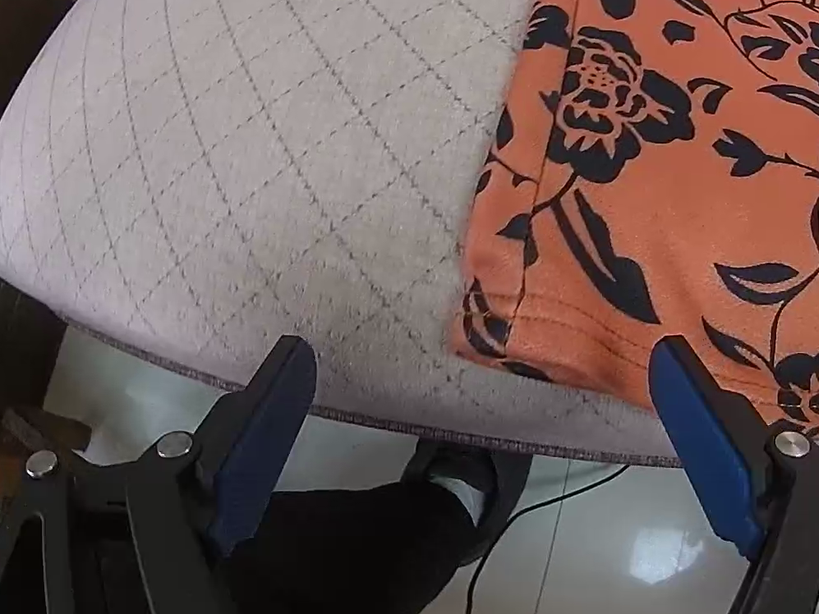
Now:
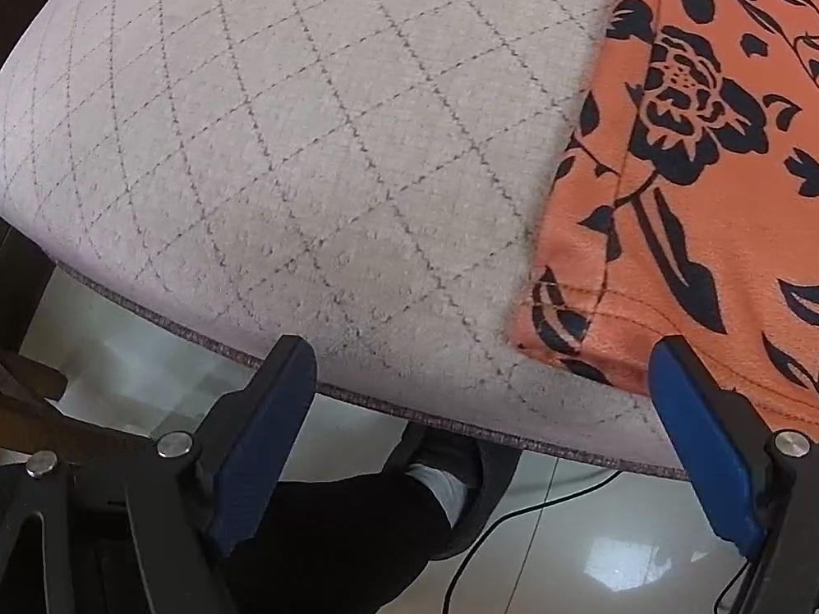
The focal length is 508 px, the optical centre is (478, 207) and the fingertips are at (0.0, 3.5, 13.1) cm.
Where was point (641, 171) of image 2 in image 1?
[559, 175]
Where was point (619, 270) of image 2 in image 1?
[536, 274]
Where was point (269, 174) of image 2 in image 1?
[229, 218]
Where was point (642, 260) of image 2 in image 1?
[562, 262]
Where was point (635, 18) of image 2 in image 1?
[549, 25]
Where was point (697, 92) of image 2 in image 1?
[616, 88]
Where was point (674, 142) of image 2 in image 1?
[593, 142]
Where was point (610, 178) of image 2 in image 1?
[528, 186]
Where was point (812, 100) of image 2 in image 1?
[745, 77]
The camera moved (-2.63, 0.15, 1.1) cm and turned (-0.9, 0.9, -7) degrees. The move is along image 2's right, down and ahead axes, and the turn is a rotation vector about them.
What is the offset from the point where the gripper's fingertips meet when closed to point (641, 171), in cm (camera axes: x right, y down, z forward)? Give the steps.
In image 1: (559, 175)
Lens distortion: small
Corrected for the turn = (559, 175) rotated by (0.9, -0.9, 7) degrees = (555, 177)
Shift in x = 555 - 641 = -86 px
Pixels from centre = 555 - 478 = 77 px
Depth = (focal length × move right - pixels from centre × move ahead) / shift = (508 × (-2.63) - 77 × 1.1) / (-86) = (-1336.04 - 84.7) / (-86) = -1420.74 / (-86) = 16.5 cm
Right of the camera ≈ 5.5 cm
Down from the camera ≈ -1.2 cm
From the fingertips = (right, down, depth) - fingertips = (5.5, -1.2, 16.5) - (0.0, 3.5, 13.1) = (5.5, -4.7, 3.4) cm
Between the fingers? no
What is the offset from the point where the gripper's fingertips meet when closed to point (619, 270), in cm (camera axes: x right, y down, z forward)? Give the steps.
In image 1: (536, 274)
Lens distortion: small
Corrected for the turn = (536, 274) rotated by (0.9, -0.9, 7) degrees = (520, 272)
Shift in x = 520 - 619 = -99 px
Pixels from centre = 520 - 478 = 42 px
Depth = (focal length × move right - pixels from centre × move ahead) / shift = (508 × (-2.63) - 42 × 1.1) / (-99) = (-1336.04 - 46.2) / (-99) = -1382.24 / (-99) = 14.0 cm
Right of the camera = (x - centre x) × depth / focal length = (619 - 478) × 14.0 / 508 = 3.9 cm
Down from the camera = (y - centre y) × depth / focal length = (270 - 207) × 14.0 / 508 = 1.7 cm
From the fingertips = (right, down, depth) - fingertips = (3.9, 1.7, 14.0) - (0.0, 3.5, 13.1) = (3.9, -1.8, 0.9) cm
Between the fingers? maybe
